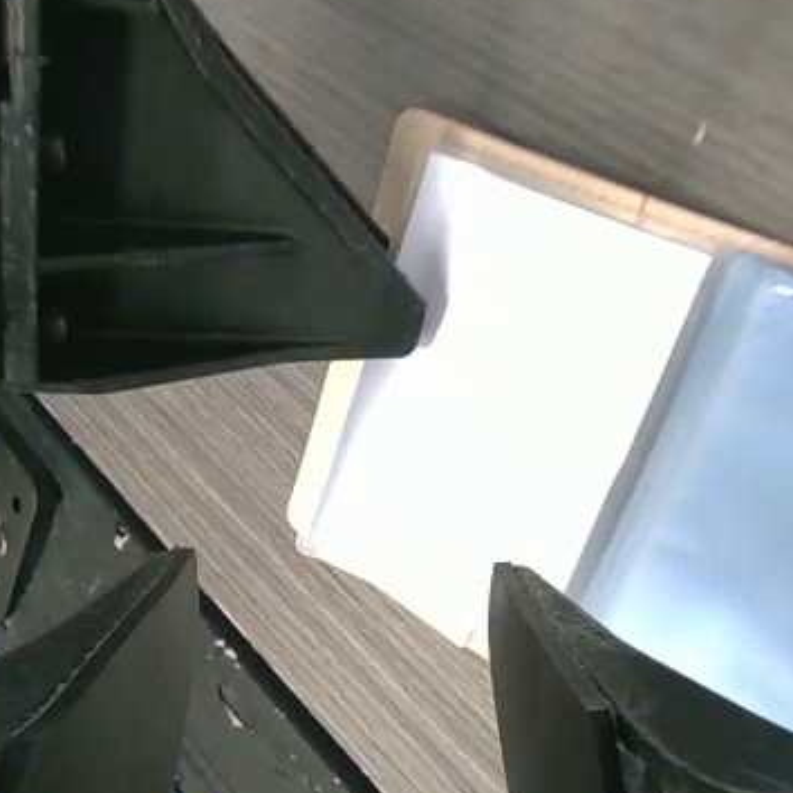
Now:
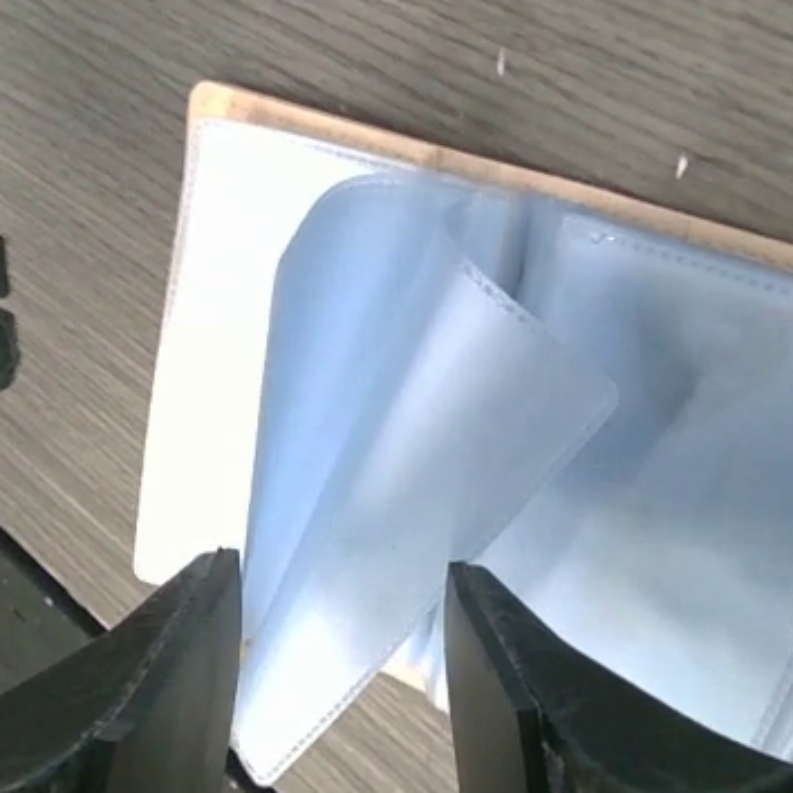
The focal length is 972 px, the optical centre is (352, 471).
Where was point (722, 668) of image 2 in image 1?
out of view
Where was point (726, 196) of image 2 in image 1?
out of view
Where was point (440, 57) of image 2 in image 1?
[641, 122]
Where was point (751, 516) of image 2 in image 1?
out of view
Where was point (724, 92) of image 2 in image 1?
out of view
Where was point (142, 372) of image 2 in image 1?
[308, 383]
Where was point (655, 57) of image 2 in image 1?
out of view
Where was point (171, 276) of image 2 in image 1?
hidden
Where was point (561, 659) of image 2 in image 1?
on the gripper
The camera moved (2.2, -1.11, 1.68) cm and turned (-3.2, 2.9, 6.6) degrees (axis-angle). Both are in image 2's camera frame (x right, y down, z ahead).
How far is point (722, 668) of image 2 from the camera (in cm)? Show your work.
In image 1: out of view, so can't triangulate
Depth by eye ≈ 15.3 cm
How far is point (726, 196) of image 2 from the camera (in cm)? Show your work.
In image 1: out of view, so can't triangulate
Depth by eye ≈ 14.1 cm
